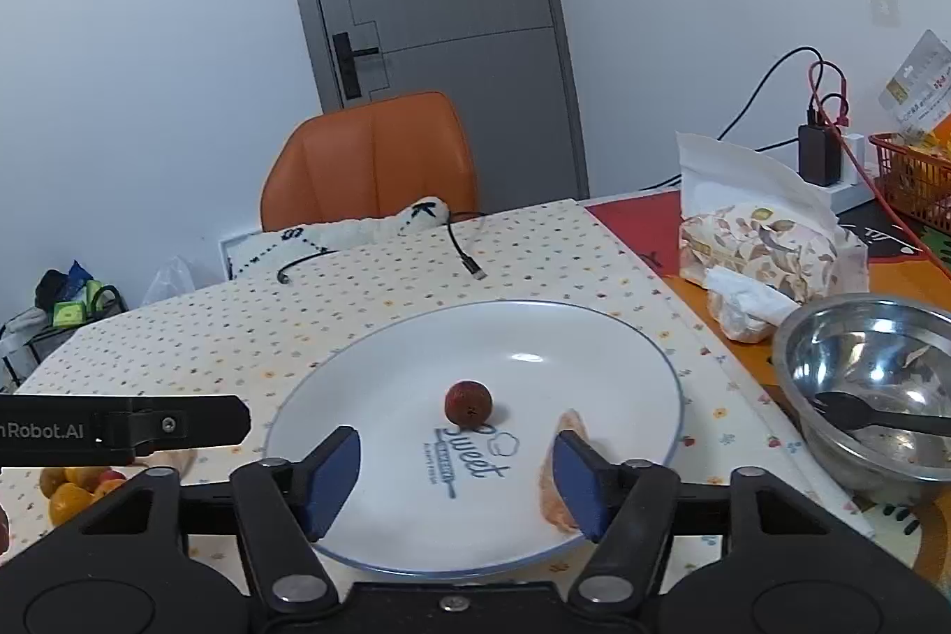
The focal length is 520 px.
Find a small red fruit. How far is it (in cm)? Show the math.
Pixel: (468, 406)
Endpoints: (444, 405), (492, 405)
Size in pixels = 492 - 444 = 48 px
True size: about 2.5 cm
Depth = focal length * true size / size in pixels = 520 * 2.5 / 48 = 27.1 cm
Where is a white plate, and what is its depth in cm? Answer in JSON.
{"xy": [417, 513], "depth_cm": 23.0}
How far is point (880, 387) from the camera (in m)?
0.207
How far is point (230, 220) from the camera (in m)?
1.736
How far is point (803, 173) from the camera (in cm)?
47.9
